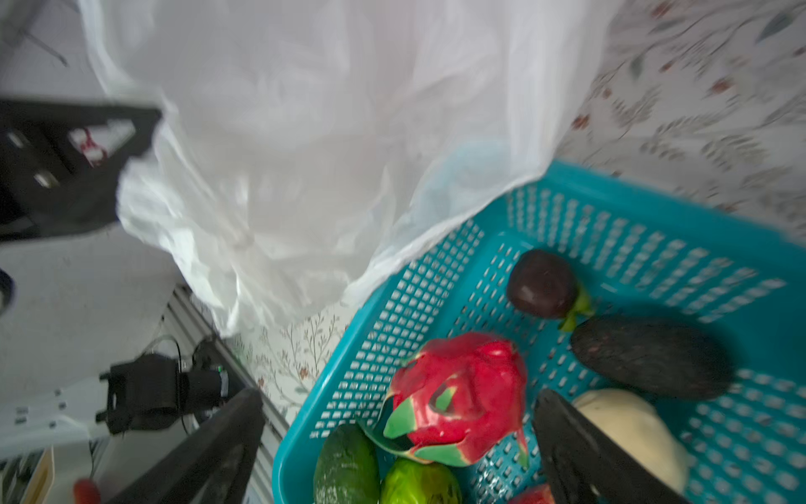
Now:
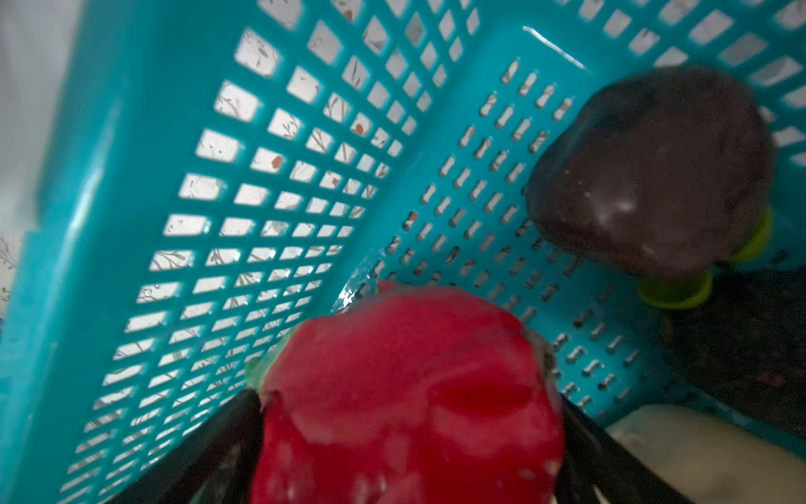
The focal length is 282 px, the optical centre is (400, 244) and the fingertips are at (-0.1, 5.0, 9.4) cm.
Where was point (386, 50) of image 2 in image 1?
[449, 247]
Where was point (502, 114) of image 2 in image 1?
[499, 263]
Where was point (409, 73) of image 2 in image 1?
[458, 252]
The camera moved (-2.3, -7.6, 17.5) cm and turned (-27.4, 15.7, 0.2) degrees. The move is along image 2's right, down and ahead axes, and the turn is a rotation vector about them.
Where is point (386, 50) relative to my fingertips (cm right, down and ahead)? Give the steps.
Same point in image 1: (449, 247)
Lens distortion: small, but non-square pixels can throw off triangulation
Estimated depth ~ 8.5 cm
Right of the camera ~ -0.4 cm
Down from the camera ~ -5.5 cm
From the fingertips = (right, down, depth) - fingertips = (-0.4, -5.5, 8.5) - (-0.1, 5.0, 9.4) = (-0.3, -10.5, -0.9) cm
Between the fingers? no
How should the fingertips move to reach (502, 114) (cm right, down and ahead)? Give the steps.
Same point in image 1: (499, 263)
Lens distortion: small
With the camera's turn undone = (499, 263) rotated by (27.4, -15.7, -0.2) degrees = (421, 123)
Parallax in x = 421 - 502 = -81 px
Pixels from centre = 421 - 400 = 21 px
Depth = (focal length * move right - pixels from centre * move ahead) / parallax = (282 * (-2.3) - 21 * 17.5) / (-81) = (-648.6 - 367.5) / (-81) = -1016.1 / (-81) = 12.5 cm
Right of the camera ~ 4.6 cm
Down from the camera ~ -5.4 cm
From the fingertips = (right, down, depth) - fingertips = (4.6, -5.4, 12.5) - (-0.1, 5.0, 9.4) = (4.7, -10.4, 3.1) cm
Between the fingers? no
